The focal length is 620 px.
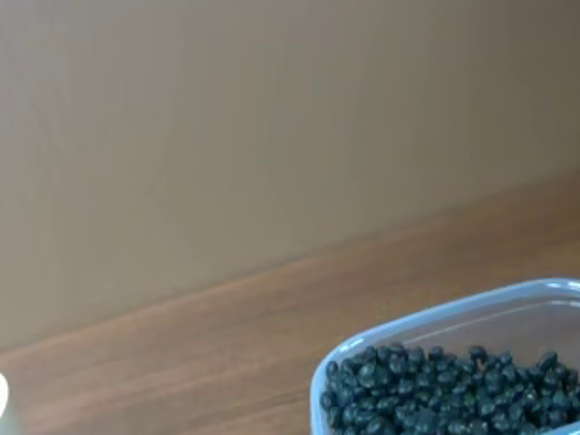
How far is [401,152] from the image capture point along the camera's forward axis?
603 millimetres

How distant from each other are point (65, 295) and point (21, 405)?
0.138m

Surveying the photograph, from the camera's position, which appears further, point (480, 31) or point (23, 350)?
point (23, 350)

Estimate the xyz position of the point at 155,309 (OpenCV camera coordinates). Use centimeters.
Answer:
(-14.3, 9.8, 65.3)

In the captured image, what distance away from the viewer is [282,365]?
1.547 ft

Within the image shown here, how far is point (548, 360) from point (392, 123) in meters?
0.321

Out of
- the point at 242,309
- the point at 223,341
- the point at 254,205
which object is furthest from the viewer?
the point at 254,205

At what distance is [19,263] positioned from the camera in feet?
2.119

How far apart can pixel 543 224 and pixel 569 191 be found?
66 millimetres

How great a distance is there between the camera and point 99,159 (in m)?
0.602

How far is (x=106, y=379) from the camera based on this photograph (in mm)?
547

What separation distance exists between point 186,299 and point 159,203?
0.349ft

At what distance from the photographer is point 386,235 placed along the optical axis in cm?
62.5

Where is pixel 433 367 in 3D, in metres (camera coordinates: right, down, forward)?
(0.074, 0.077, 0.308)

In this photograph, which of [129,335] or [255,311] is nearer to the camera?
[255,311]

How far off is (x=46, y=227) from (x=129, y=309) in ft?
0.399

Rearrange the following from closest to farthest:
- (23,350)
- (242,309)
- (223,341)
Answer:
(223,341) < (242,309) < (23,350)

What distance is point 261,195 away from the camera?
61.9 cm

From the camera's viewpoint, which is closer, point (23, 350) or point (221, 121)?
point (221, 121)

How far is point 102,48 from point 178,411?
0.325 m

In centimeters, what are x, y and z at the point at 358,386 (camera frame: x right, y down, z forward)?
(3.4, 8.5, 30.1)

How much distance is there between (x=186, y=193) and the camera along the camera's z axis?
0.617 meters

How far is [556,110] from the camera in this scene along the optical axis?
1.931ft
